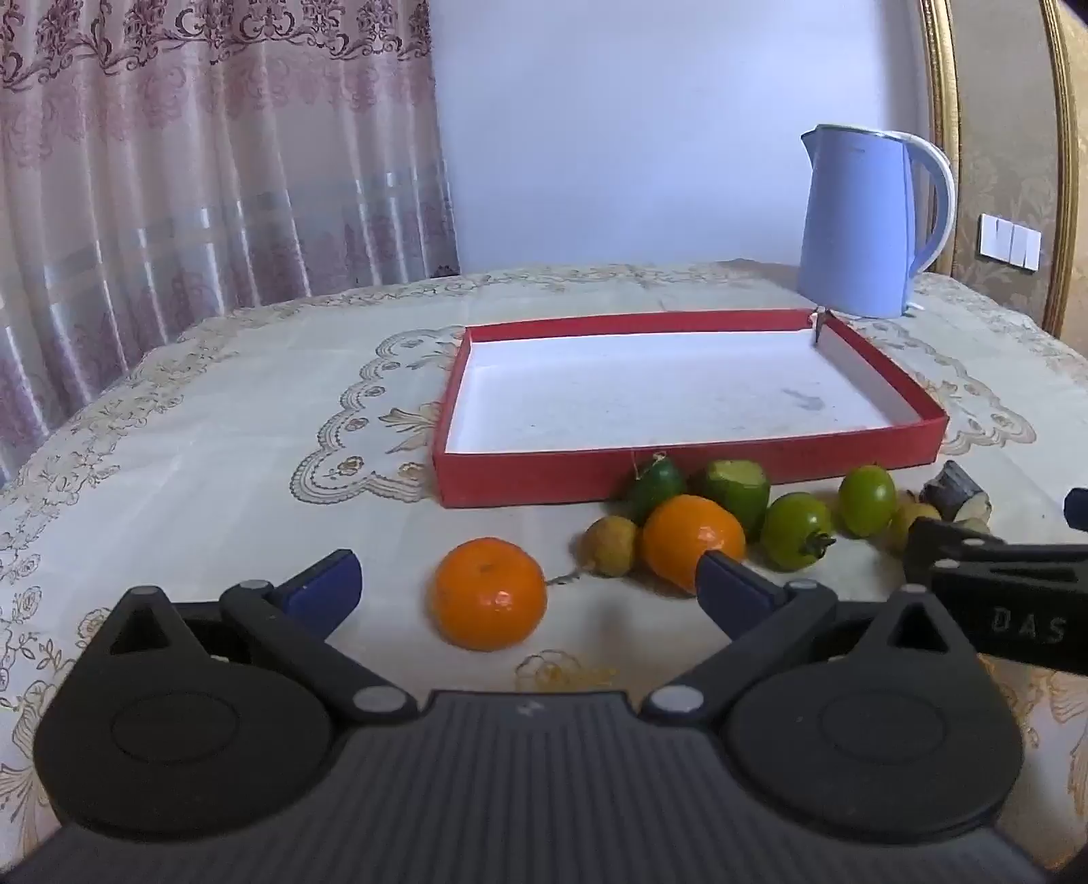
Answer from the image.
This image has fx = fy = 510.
Input: To stack the blue kettle on top of the orange at pixel column 489, row 593, which way across the picture must the blue kettle be moved, left or right?
Output: Left
Input: From the camera's view, which side of the blue kettle should you push, right or left, to slide it away from the orange at pixel column 489, row 593?
Output: Left
Input: After mirroring the image left-to-right, which would appear higher, the blue kettle or the small brown-yellow fruit at pixel column 610, row 541?
Output: The blue kettle
Input: Suppose a cable pulls the blue kettle and the small brown-yellow fruit at pixel column 610, row 541 toward the lens at the same speed. Does the small brown-yellow fruit at pixel column 610, row 541 arrive first?
Output: Yes
